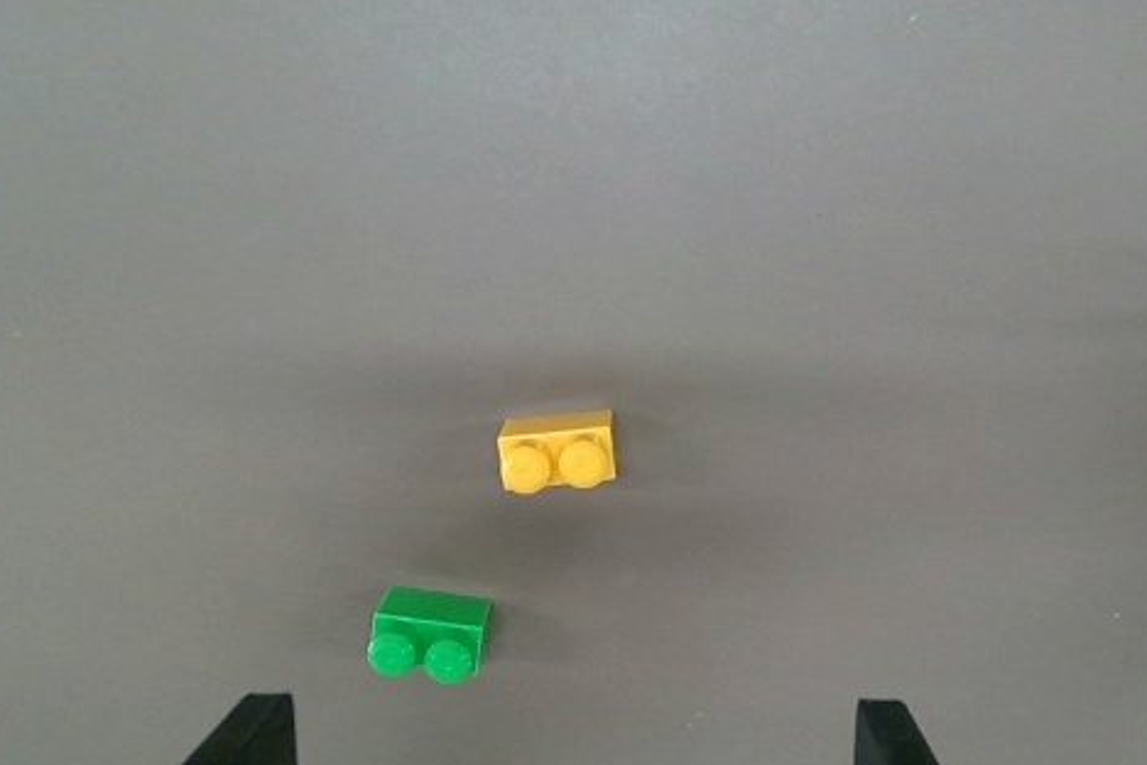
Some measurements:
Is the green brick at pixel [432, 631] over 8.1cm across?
no
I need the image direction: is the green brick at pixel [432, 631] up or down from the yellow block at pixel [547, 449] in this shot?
down
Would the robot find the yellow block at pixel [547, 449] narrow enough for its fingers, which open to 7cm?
yes
